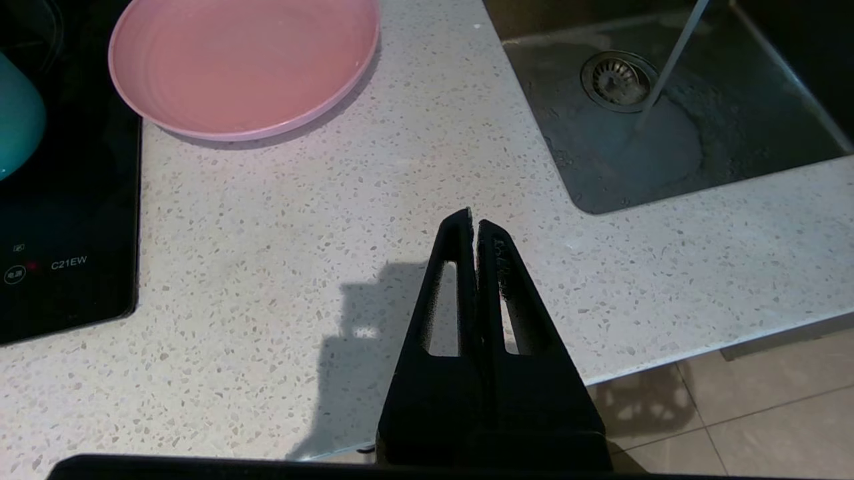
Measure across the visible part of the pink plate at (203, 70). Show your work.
True span ≈ 18.1 cm
Edges: (110, 70), (364, 70)
Span in pixels = 364 - 110 = 254 px
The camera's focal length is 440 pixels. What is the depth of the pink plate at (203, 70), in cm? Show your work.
Depth = focal length * true span / span in pixels = 440 * 18.1 / 254 = 31.4 cm
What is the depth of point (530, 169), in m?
0.30
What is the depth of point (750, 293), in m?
0.26
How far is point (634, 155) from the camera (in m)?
0.57
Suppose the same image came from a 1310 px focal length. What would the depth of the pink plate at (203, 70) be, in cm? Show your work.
Depth = focal length * true span / span in pixels = 1310 * 18.1 / 254 = 93.4 cm
